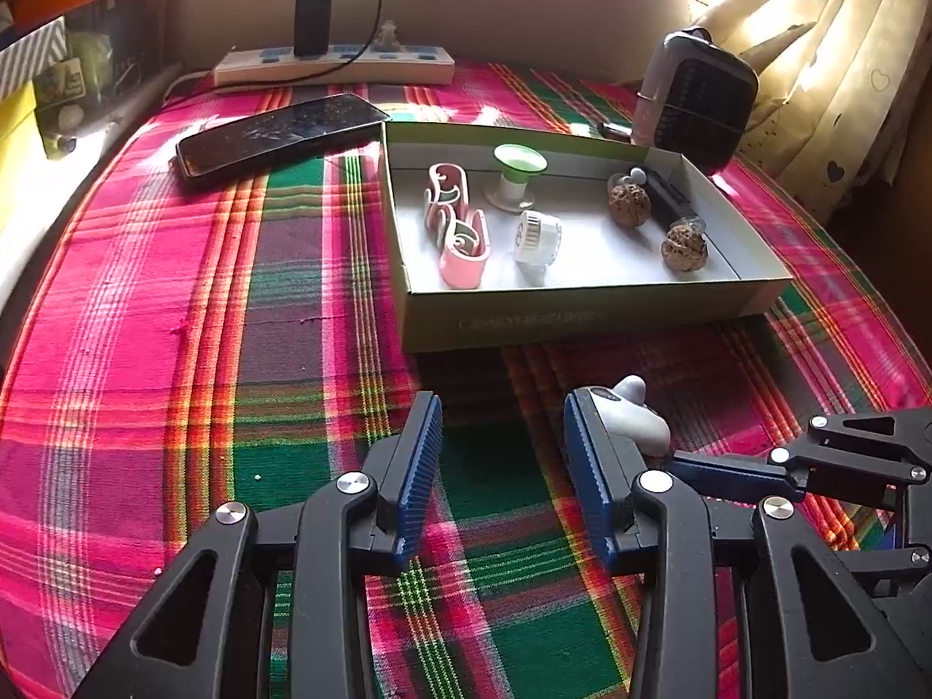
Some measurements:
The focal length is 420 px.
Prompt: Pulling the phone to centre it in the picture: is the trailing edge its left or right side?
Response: Left

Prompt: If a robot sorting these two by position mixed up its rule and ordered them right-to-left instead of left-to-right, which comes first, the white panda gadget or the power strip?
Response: The white panda gadget

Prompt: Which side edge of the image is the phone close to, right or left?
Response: Left

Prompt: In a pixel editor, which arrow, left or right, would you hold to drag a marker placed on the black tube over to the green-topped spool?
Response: Left

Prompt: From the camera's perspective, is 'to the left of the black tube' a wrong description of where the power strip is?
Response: No

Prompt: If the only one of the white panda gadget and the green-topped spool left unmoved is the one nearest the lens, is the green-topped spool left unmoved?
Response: No

